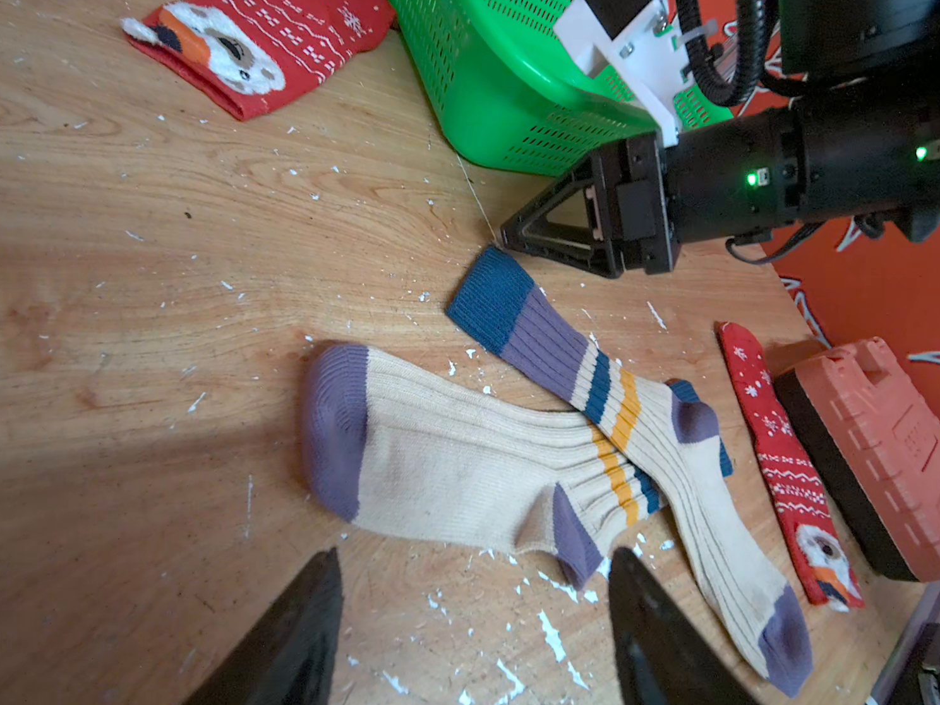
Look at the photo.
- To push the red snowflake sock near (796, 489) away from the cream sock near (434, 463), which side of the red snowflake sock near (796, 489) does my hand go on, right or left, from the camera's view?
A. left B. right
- A
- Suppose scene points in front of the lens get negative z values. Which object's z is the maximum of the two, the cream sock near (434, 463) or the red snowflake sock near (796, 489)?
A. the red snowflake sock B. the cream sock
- B
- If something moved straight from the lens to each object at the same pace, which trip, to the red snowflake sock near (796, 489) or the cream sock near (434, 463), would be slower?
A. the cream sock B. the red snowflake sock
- B
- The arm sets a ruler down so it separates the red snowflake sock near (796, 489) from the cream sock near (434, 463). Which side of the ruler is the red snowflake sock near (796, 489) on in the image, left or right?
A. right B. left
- A
